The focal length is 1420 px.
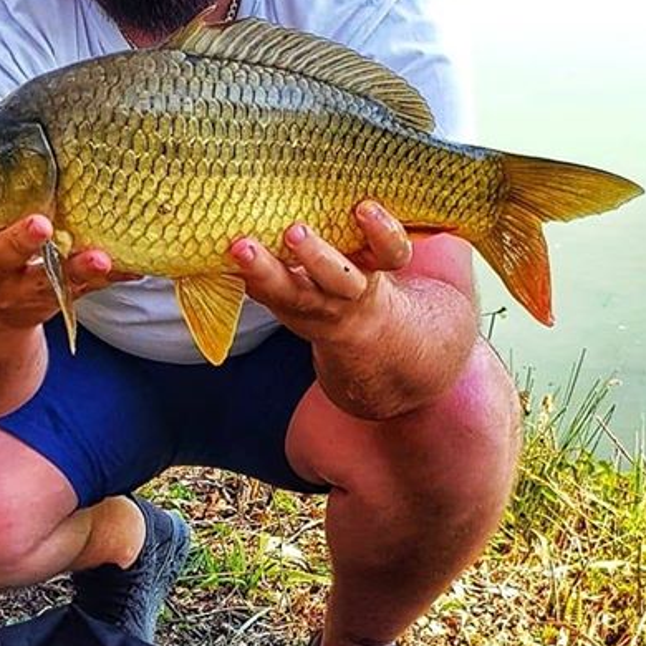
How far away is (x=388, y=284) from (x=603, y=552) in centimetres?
107

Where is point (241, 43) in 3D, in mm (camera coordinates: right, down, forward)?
(-69, -235, 1187)

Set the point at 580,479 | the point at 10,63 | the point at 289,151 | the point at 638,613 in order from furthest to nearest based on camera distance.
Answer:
1. the point at 580,479
2. the point at 638,613
3. the point at 10,63
4. the point at 289,151

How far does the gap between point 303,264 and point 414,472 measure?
1.37 ft

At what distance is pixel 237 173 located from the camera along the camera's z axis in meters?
1.13

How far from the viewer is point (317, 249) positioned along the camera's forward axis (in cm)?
113

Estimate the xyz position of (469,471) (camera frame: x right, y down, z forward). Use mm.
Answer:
(152, 154, 1502)

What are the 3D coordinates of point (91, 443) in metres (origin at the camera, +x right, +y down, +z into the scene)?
(-0.25, 0.13, 1.55)

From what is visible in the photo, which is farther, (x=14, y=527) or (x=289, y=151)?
(x=14, y=527)

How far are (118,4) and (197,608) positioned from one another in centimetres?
83

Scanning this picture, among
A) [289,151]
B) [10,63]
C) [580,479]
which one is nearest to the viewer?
[289,151]

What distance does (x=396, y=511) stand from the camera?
152 centimetres

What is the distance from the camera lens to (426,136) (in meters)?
1.21

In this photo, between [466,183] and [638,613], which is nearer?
[466,183]

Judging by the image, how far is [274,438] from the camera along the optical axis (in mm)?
1607

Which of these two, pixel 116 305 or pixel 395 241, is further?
pixel 116 305

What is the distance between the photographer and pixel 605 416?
9.43 ft

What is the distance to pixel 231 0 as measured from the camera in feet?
5.04

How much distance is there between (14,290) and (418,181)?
0.35 m

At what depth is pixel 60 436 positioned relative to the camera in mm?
1529

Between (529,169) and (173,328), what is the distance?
1.59 ft

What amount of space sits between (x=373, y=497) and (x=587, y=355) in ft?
5.60

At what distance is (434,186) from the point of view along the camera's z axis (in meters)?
1.22
